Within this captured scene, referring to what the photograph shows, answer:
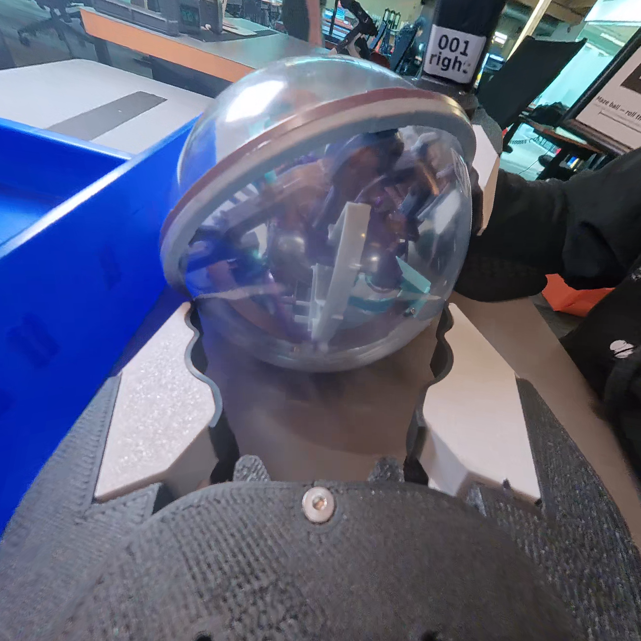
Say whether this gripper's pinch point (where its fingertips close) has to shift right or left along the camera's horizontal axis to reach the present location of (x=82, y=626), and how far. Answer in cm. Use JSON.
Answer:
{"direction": "left", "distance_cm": 3.3}

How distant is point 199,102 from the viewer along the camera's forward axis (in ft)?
1.675

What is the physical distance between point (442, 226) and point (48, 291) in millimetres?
145

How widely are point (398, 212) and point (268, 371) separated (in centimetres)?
13.1

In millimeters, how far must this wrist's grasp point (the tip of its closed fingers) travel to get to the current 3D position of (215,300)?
59

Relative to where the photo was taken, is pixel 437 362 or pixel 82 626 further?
pixel 437 362

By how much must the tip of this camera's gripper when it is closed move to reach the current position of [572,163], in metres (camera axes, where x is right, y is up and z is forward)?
(2.822, 1.747, 2.856)

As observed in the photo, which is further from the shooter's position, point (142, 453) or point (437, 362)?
point (437, 362)

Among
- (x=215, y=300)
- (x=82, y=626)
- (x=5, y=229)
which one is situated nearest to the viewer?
(x=82, y=626)

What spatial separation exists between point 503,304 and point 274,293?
12.45 inches

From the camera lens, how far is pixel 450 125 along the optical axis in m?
0.092

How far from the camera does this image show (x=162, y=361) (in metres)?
0.089

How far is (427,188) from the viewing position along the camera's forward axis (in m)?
0.101

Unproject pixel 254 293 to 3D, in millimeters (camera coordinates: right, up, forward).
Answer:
(-27, 11, 109)

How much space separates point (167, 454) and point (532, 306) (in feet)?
1.331

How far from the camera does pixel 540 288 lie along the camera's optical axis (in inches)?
13.88

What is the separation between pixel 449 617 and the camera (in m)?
0.038

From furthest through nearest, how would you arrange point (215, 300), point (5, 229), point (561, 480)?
point (5, 229)
point (215, 300)
point (561, 480)

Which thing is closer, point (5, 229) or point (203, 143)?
point (203, 143)

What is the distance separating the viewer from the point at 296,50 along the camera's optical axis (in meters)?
0.924

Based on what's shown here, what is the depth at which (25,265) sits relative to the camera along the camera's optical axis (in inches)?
3.15

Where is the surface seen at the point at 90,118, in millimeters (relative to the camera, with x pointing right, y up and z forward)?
(-307, 270, 359)

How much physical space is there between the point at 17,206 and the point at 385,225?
30.6cm

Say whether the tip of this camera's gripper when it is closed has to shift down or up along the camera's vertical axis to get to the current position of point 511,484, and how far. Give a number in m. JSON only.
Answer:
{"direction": "down", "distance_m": 0.049}

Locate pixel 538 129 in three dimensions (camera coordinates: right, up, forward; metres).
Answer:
(2.166, 1.903, 2.678)

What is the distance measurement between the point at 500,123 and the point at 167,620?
120.1 centimetres

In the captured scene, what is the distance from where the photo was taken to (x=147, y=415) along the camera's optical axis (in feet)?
0.232
